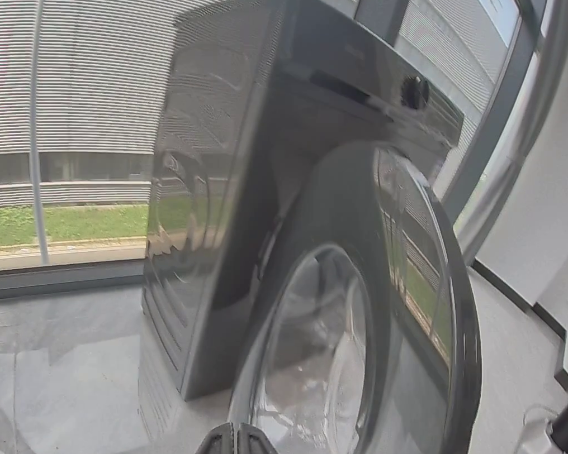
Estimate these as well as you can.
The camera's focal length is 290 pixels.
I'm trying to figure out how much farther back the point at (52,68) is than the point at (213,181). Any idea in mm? The gap is 175 mm.
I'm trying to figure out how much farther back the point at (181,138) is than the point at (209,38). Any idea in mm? The gap is 62 mm.
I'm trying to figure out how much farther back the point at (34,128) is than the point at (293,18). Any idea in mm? The gap is 281 mm.
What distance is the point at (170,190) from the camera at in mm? About 486 mm.
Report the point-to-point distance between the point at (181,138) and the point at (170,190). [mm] Straight line: 95 mm.
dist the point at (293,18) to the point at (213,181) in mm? That's roughly 229 mm.
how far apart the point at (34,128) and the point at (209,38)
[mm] I get 588 mm.
